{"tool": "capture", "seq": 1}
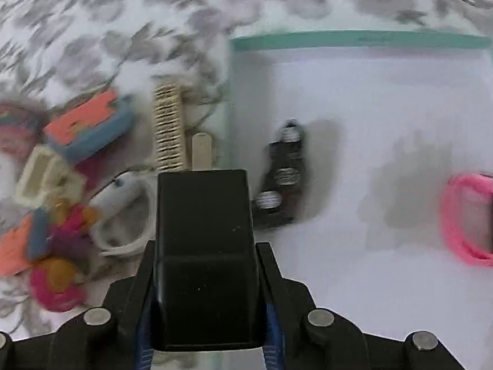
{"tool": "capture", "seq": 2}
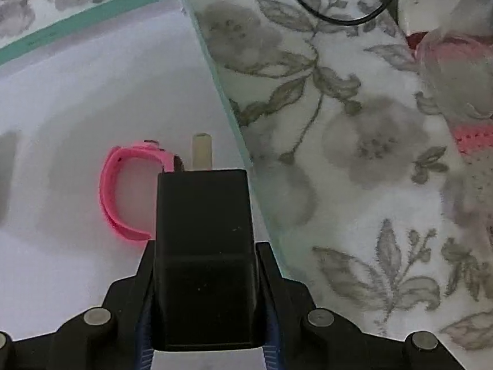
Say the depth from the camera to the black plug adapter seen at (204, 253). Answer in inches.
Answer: 3.6
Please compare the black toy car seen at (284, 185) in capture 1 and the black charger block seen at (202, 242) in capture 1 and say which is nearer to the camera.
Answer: black charger block
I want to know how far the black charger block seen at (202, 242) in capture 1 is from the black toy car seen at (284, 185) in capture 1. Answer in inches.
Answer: 4.7
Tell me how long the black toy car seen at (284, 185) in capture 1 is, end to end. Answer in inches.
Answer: 2.7
